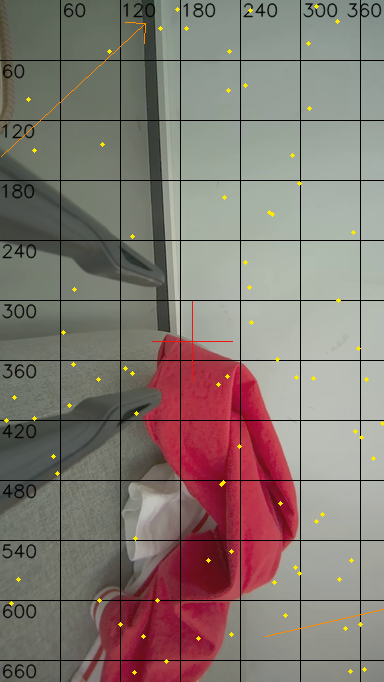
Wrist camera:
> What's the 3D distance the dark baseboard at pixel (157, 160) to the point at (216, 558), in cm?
Just about 76.9cm.
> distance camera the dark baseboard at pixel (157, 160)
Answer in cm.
It's about 64.8cm away.
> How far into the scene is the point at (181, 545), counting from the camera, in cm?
15.7cm or so.
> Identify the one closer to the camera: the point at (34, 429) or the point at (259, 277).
The point at (34, 429) is closer.
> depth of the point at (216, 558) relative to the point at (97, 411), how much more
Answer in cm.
Estimated 6.5cm.
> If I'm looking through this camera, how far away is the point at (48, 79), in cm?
Approximately 44.7cm.
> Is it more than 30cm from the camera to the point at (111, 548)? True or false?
false
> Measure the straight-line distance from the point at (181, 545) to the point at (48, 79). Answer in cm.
I'd say 70.9cm.
